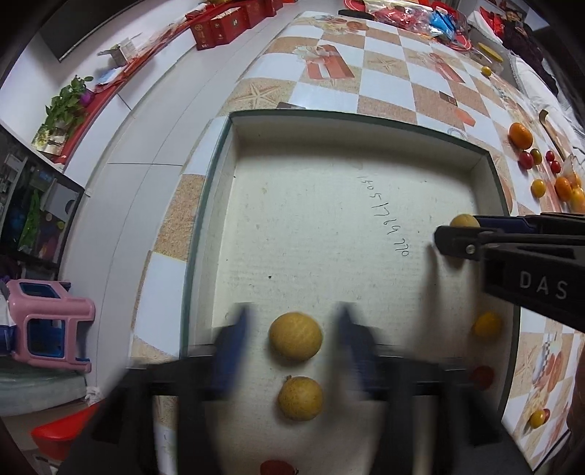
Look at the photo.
> Which is closest to the camera between the tan round fruit seen at (295, 336) and the surface at (453, 288)?
The tan round fruit seen at (295, 336).
> Which is closest to the camera between the surface at (423, 109) and the surface at (349, 225)?
The surface at (349, 225).
> Which is closest to the camera between the surface at (139, 359) and the surface at (375, 352)?
The surface at (375, 352).
> What depth would a depth sensor at the camera report for the surface at (301, 440) (cm)?
Estimated at 10.8 centimeters.
> how far away is the surface at (301, 440) from the tan round fruit seen at (295, 336)
[cm]
Roughly 8.2 centimeters in a straight line.
> In this picture, how far from the camera is the surface at (435, 349) (cm)?
Somewhere near 11.8 centimeters.
